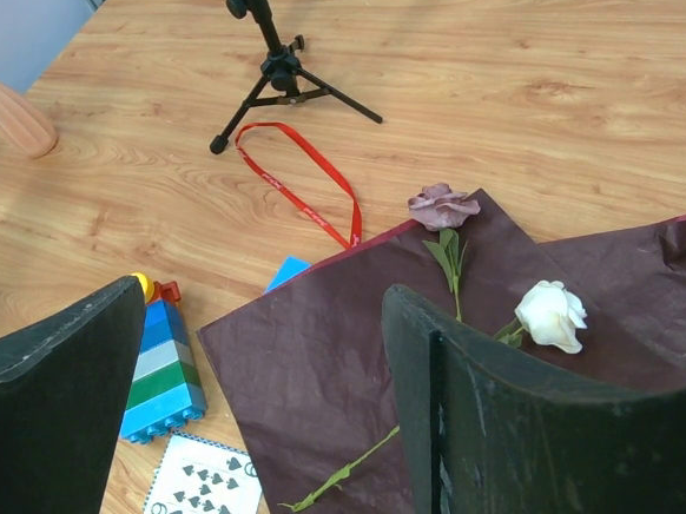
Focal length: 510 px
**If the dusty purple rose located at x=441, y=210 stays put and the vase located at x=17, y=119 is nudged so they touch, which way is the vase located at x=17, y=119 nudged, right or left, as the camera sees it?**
Right

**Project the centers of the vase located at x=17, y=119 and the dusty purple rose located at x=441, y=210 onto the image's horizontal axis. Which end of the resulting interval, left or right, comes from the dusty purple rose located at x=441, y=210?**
Right

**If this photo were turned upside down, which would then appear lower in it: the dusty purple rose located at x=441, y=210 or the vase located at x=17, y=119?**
The vase

